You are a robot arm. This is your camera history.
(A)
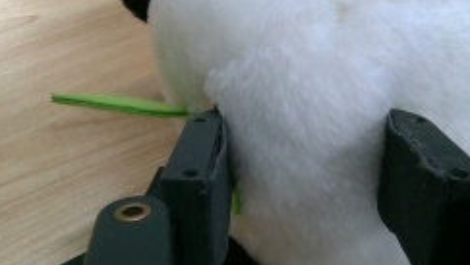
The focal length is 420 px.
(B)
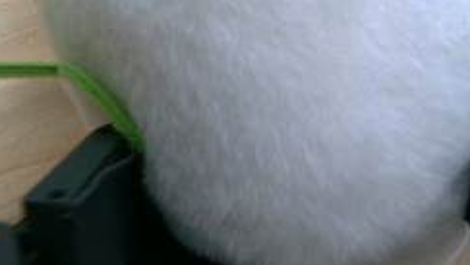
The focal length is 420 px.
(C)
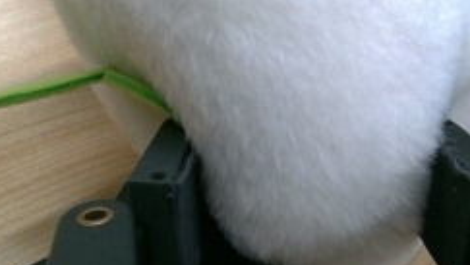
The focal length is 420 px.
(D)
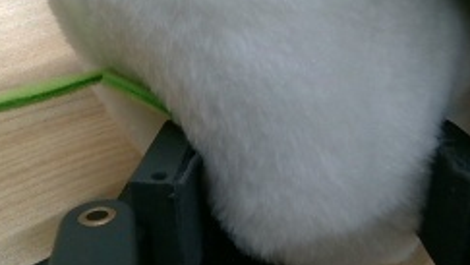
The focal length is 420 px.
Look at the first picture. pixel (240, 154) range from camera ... 9.9 cm
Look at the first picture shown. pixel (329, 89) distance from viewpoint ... 9.3 cm
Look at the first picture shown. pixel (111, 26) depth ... 20.4 cm
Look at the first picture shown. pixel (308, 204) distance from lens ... 10.9 cm
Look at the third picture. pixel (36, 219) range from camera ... 13.3 cm
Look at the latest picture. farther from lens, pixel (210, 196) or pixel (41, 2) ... pixel (41, 2)
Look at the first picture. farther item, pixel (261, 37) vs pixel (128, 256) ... pixel (261, 37)
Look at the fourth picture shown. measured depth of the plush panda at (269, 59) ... 8.7 cm
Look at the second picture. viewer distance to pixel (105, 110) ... 8.6 cm
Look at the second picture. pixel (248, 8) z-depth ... 7.2 cm
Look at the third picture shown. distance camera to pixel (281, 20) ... 8.5 cm
